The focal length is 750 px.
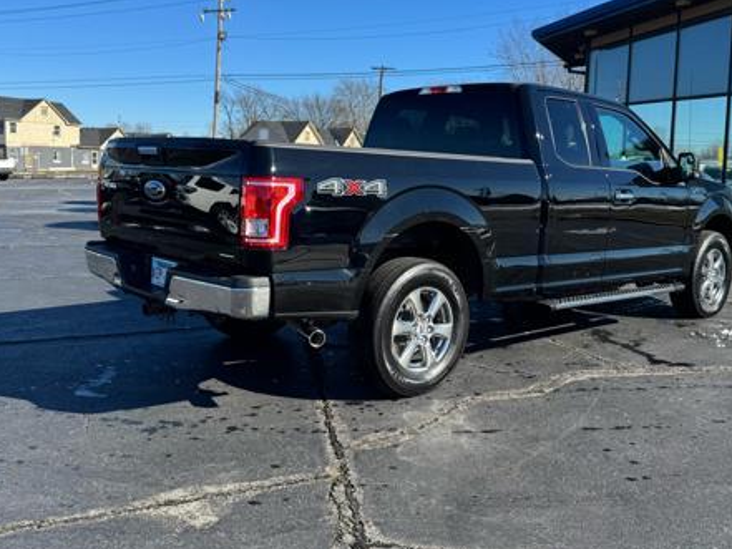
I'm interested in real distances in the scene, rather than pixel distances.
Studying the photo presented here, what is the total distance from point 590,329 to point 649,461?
2.94 m

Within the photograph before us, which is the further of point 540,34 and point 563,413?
point 540,34

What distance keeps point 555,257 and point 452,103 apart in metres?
1.43

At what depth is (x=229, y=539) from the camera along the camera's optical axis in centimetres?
300

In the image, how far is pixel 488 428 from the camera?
421 centimetres

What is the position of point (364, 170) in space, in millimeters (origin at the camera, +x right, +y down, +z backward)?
(-8, -583, -4146)

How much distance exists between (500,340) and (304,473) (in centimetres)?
294

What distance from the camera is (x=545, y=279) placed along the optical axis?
5357 millimetres

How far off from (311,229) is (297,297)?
366 mm

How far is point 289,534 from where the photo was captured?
304cm

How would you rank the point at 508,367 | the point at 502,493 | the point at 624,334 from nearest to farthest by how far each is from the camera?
1. the point at 502,493
2. the point at 508,367
3. the point at 624,334

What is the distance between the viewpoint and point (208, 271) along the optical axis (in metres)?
4.12

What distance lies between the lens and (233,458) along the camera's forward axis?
3758mm

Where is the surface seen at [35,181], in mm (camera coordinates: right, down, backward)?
(-19425, -5504, -44488)

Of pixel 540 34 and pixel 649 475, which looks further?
pixel 540 34

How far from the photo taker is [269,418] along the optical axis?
430 centimetres

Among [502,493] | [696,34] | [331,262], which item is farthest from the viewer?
[696,34]

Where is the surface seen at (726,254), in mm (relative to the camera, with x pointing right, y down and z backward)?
(3535, -195, -7239)

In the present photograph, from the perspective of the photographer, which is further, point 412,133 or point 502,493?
point 412,133

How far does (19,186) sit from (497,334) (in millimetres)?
33927

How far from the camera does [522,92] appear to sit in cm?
530

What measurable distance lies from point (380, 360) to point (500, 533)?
1.49 meters

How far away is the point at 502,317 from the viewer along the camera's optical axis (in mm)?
7029
